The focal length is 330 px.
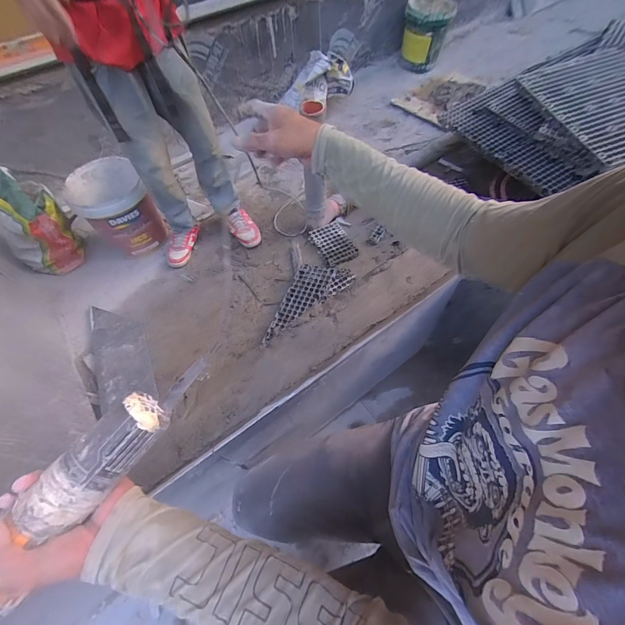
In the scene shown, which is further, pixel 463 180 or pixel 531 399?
pixel 463 180

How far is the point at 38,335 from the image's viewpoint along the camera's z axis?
1152mm

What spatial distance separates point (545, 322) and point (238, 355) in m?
1.11

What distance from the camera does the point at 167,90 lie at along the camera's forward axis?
0.97m

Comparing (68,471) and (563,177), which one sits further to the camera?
(563,177)

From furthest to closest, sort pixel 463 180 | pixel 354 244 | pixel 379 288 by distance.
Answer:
pixel 463 180 → pixel 354 244 → pixel 379 288

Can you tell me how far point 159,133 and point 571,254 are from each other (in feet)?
3.92

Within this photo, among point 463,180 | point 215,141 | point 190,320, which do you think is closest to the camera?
point 215,141

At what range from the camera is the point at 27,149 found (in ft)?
5.21

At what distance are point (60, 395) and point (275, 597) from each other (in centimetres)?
106.0

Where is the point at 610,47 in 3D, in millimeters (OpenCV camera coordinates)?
(1255, -1115, 1373)

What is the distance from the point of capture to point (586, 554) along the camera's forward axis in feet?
0.55

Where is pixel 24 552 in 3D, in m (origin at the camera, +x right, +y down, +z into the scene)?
(-0.254, 0.211, 0.287)

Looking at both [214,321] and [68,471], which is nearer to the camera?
[68,471]

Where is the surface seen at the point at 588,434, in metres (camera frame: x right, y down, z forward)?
(0.153, 0.068, 0.182)

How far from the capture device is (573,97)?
48.35 inches

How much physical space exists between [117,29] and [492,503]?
1195 millimetres

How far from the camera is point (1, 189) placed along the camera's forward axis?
1250 millimetres

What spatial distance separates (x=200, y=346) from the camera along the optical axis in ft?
4.15

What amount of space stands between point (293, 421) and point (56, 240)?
4.438 feet

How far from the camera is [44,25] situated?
57.2 cm

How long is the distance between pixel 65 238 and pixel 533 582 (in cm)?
175.5

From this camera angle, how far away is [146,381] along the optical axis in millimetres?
1170
